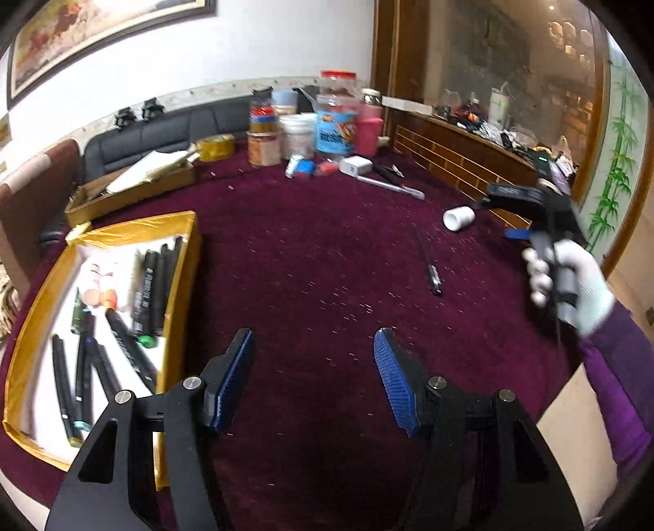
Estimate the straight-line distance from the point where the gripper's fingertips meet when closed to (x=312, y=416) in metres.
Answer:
0.084

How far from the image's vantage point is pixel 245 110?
4.262 ft

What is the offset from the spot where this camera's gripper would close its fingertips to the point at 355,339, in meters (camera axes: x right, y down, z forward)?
(0.037, 0.028, 0.089)

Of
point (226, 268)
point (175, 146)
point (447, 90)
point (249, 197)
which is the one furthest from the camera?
point (175, 146)

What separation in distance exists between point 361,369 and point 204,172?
1.739 ft

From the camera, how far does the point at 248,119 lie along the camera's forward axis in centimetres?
132.1

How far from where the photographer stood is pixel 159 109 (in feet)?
3.783

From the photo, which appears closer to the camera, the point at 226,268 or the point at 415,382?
the point at 415,382

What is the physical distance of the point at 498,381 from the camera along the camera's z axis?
0.177 meters

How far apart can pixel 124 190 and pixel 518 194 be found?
0.627 m

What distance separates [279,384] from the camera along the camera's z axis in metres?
0.185

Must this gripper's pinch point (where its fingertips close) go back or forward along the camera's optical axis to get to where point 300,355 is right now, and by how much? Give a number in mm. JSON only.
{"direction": "forward", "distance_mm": 76}

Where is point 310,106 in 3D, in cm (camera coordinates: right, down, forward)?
(-2.9, -103.8, 136.7)

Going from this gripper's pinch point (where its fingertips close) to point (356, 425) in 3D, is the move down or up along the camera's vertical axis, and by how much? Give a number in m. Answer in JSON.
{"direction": "down", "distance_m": 0.082}

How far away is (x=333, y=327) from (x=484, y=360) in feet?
0.521

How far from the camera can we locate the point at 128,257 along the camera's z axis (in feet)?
0.819

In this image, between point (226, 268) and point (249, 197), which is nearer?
point (226, 268)

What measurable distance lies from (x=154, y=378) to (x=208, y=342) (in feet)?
0.206

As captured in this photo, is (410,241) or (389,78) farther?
(389,78)

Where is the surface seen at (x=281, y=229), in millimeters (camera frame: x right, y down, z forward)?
(-46, -55, 344)

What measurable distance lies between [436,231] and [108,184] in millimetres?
735

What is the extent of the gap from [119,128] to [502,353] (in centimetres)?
195.4

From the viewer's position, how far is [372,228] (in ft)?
1.165

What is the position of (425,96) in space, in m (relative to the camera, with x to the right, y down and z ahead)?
(0.696, -1.091, 1.200)

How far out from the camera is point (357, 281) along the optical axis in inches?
10.85

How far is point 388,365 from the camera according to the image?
0.093 meters

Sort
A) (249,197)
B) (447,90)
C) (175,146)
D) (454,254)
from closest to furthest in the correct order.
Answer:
(454,254) → (249,197) → (447,90) → (175,146)
